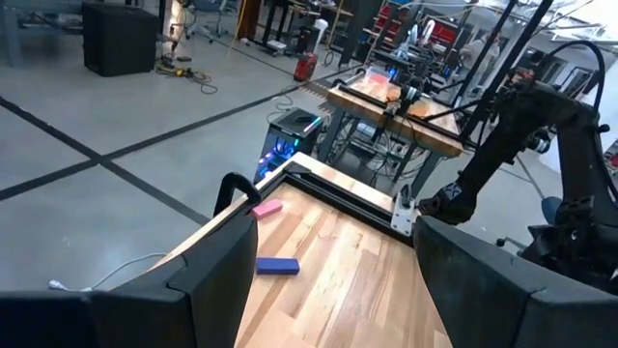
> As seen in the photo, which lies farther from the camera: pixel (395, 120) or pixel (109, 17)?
pixel (109, 17)
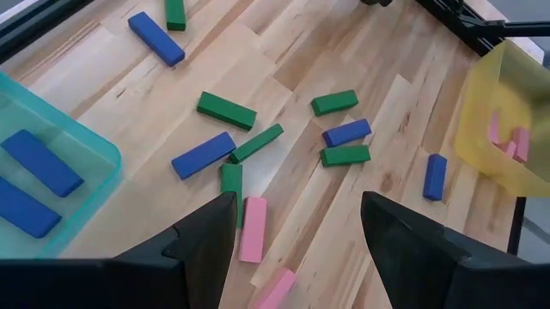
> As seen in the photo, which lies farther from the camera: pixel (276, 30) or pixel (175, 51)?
pixel (276, 30)
